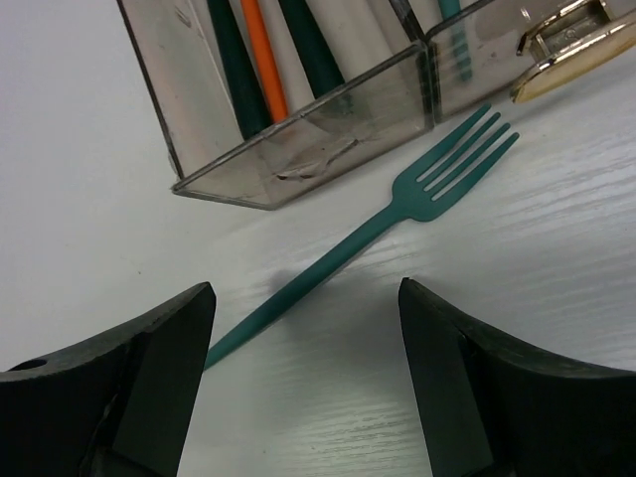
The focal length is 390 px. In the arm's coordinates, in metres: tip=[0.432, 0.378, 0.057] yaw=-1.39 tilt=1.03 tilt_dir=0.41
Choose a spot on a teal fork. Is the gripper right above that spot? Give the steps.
Teal fork: pixel (420, 199)
Going straight down, the gripper lands at: (323, 291)
Error right in the picture ≈ 0.042 m
Error up in the picture ≈ 0.036 m
Picture right, in the arm's axes = (cos(yaw), sin(yaw)) = (cos(-1.39), sin(-1.39)) = (0.180, -0.984)
Picture up, in the arm's axes = (-sin(yaw), cos(yaw)) = (0.984, 0.180)
Move = error right × picture right + error up × picture up = 0.042 × (0.180, -0.984) + 0.036 × (0.984, 0.180) = (0.043, -0.035) m
Target = tip + move = (0.432, 0.378) + (0.043, -0.035) = (0.475, 0.343) m
Length of the move = √(0.043² + (-0.035)²) = 0.055 m
Lined up (within 0.02 m)? 0.055 ≥ 0.02, so no
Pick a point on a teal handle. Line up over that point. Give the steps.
Teal handle: pixel (390, 216)
Going straight down, the gripper lands at: (323, 291)
Error right in the picture ≈ 0.029 m
Error up in the picture ≈ 0.030 m
Picture right, in the arm's axes = (cos(yaw), sin(yaw)) = (cos(-1.39), sin(-1.39)) = (0.180, -0.984)
Picture up, in the arm's axes = (-sin(yaw), cos(yaw)) = (0.984, 0.180)
Move = error right × picture right + error up × picture up = 0.029 × (0.180, -0.984) + 0.030 × (0.984, 0.180) = (0.035, -0.023) m
Target = tip + move = (0.432, 0.378) + (0.035, -0.023) = (0.467, 0.355) m
Length of the move = √(0.035² + (-0.023)²) = 0.042 m
Lined up before the move (within 0.02 m)? 0.042 ≥ 0.02, so no
